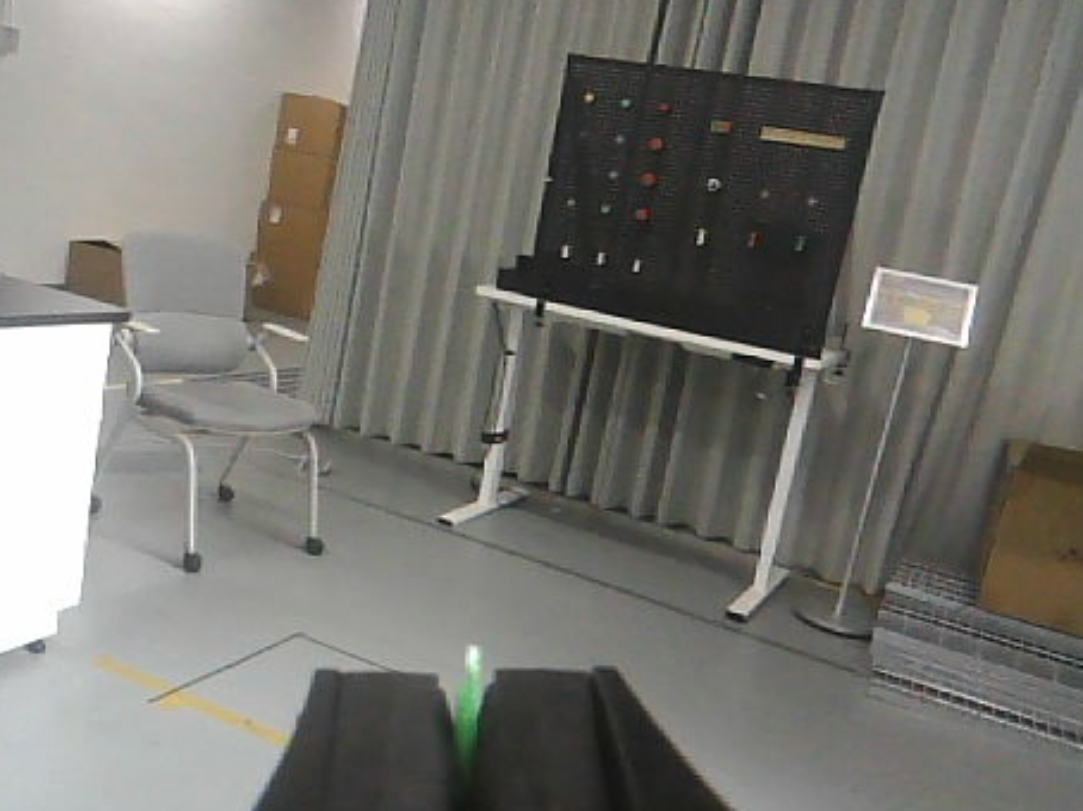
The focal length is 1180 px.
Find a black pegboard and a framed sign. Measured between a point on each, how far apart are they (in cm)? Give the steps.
Black pegboard: pixel (700, 189), depth ≈ 351.9 cm
Framed sign: pixel (929, 308), depth ≈ 348.4 cm
Offset in the image plane ≈ 75.6 cm
Depth offset = 351.9 − 348.4 = 3.5 cm
Distance = √(offset in the image plane² + depth offset²) = √(75.6² + 3.5²) = 75.7 cm
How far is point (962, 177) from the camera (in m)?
3.797
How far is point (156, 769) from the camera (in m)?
2.143
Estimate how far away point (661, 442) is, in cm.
430.5
